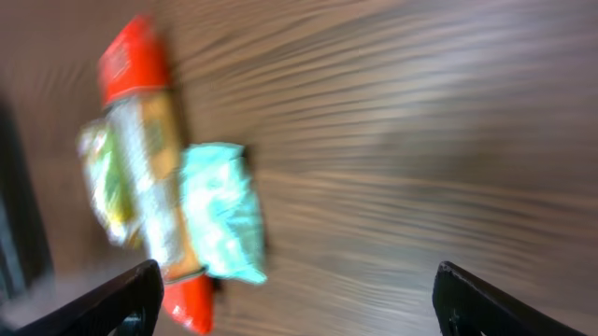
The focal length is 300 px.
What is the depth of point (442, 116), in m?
0.196
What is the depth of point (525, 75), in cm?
17.2
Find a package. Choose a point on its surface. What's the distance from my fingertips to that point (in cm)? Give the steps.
Where the fingertips would meet: pixel (295, 278), depth ≈ 9.5 cm
Package: pixel (220, 204), depth ≈ 27.1 cm
Ahead = object depth − fingertip depth = 27.1 − 9.5 = 17.6 cm
Right of the fingertips ≈ -6.7 cm
Down from the fingertips ≈ -0.1 cm
Total distance = √(ahead² + right² + down²) = √(17.6² + (-6.7)² + (-0.1)²) = 18.8 cm
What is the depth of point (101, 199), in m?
0.324
